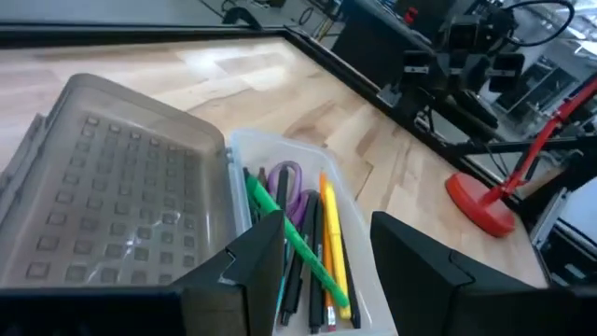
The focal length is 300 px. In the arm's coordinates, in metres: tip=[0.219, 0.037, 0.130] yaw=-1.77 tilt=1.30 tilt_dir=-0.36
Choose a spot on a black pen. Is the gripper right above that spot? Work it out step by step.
Black pen: at (291, 297)
Spot straight below the gripper: below the picture
Error right in the picture ≈ 0.053 m
Error up in the picture ≈ 0.050 m
Picture right, in the arm's axes = (cos(yaw), sin(yaw)) = (cos(-1.77), sin(-1.77)) = (-0.198, -0.980)
Picture up, in the arm's axes = (-sin(yaw), cos(yaw)) = (0.980, -0.198)
Move = error right × picture right + error up × picture up = 0.053 × (-0.198, -0.980) + 0.050 × (0.980, -0.198) = (0.039, -0.062) m
Goal = tip + move = (0.219, 0.037) + (0.039, -0.062) = (0.258, -0.025) m
Length of the move = √(0.039² + (-0.062)²) = 0.073 m
Lined up (within 0.02 m)? 0.073 ≥ 0.02, so no
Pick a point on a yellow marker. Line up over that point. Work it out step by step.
Yellow marker: at (332, 218)
Spot straight below the gripper: below the picture
Error right in the picture ≈ 0.091 m
Error up in the picture ≈ 0.138 m
Picture right, in the arm's axes = (cos(yaw), sin(yaw)) = (cos(-1.77), sin(-1.77)) = (-0.198, -0.980)
Picture up, in the arm's axes = (-sin(yaw), cos(yaw)) = (0.980, -0.198)
Move = error right × picture right + error up × picture up = 0.091 × (-0.198, -0.980) + 0.138 × (0.980, -0.198) = (0.117, -0.117) m
Goal = tip + move = (0.219, 0.037) + (0.117, -0.117) = (0.336, -0.080) m
Length of the move = √(0.117² + (-0.117)²) = 0.165 m
Lined up already (within 0.02 m)? 0.165 ≥ 0.02, so no
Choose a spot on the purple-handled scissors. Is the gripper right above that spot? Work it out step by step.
Purple-handled scissors: at (297, 199)
Spot straight below the gripper: below the picture
Error right in the picture ≈ 0.056 m
Error up in the picture ≈ 0.161 m
Picture right, in the arm's axes = (cos(yaw), sin(yaw)) = (cos(-1.77), sin(-1.77)) = (-0.198, -0.980)
Picture up, in the arm's axes = (-sin(yaw), cos(yaw)) = (0.980, -0.198)
Move = error right × picture right + error up × picture up = 0.056 × (-0.198, -0.980) + 0.161 × (0.980, -0.198) = (0.147, -0.087) m
Goal = tip + move = (0.219, 0.037) + (0.147, -0.087) = (0.366, -0.050) m
Length of the move = √(0.147² + (-0.087)²) = 0.171 m
Lined up (within 0.02 m)? 0.171 ≥ 0.02, so no
